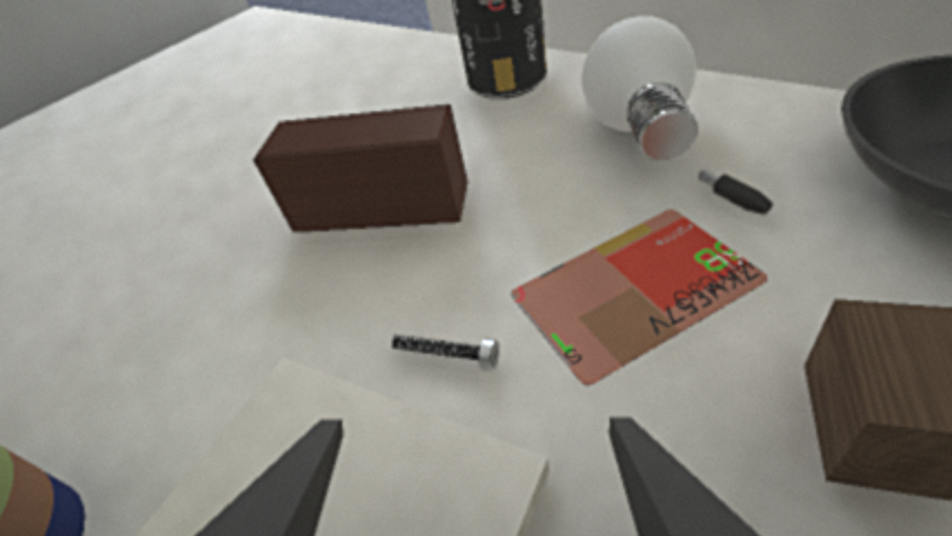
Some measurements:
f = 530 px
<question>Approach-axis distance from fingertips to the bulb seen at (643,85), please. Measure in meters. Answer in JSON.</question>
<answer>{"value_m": 0.136}</answer>
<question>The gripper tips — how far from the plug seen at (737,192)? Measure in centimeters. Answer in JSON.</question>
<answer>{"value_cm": 15.9}</answer>
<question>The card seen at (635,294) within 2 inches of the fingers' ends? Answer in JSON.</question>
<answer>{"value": false}</answer>
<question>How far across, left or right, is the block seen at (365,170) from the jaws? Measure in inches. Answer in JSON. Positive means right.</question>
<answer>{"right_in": -1.9}</answer>
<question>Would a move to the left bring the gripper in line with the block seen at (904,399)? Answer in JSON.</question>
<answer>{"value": false}</answer>
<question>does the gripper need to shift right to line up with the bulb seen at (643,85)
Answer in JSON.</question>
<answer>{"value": true}</answer>
